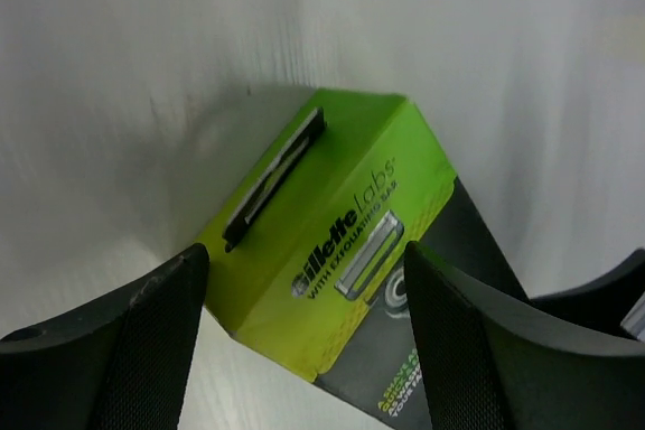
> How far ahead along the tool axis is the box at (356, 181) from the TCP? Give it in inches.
0.6
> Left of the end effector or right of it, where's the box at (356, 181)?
right
